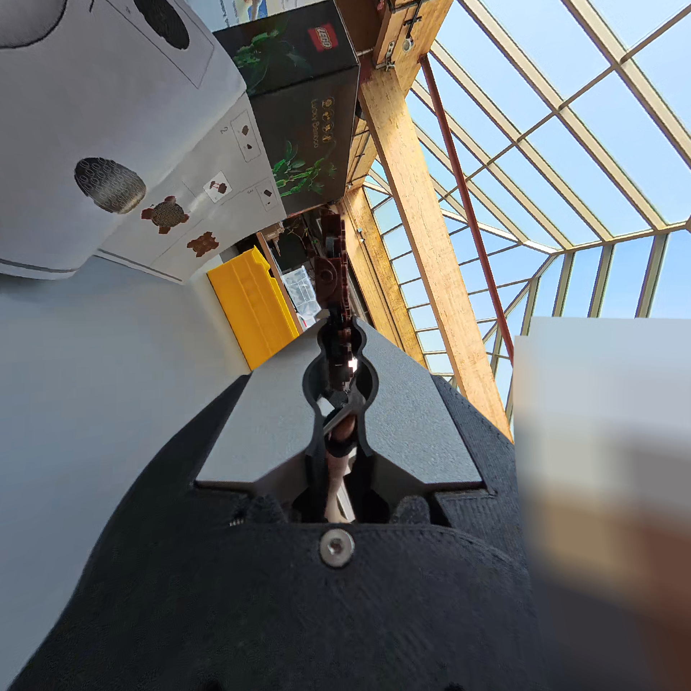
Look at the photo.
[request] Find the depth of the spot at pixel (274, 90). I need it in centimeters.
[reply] 23.3 centimeters
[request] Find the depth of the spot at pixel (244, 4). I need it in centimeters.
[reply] 27.8 centimeters
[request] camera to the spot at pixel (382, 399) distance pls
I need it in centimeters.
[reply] 8.6 centimeters
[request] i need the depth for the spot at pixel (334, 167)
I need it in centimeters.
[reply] 35.3 centimeters
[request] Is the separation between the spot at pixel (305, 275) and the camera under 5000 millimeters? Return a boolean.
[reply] true
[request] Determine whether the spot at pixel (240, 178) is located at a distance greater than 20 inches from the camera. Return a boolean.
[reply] false
